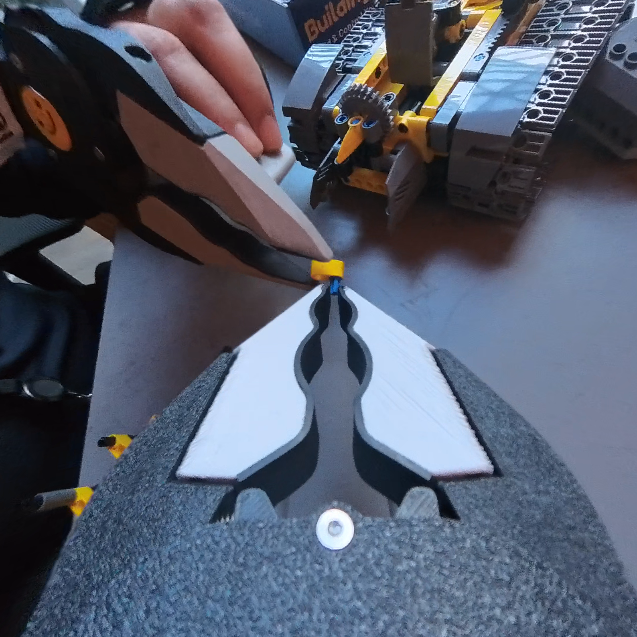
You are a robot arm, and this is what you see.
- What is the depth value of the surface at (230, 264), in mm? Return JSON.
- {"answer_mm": 164}
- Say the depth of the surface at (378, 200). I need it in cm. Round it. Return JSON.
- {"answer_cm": 22}
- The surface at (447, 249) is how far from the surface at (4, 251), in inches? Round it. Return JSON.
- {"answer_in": 22}
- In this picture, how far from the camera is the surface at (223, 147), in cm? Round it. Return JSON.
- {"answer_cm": 13}
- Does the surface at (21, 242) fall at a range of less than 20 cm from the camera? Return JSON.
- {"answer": false}
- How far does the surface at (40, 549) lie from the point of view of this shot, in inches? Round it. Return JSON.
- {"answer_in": 12}
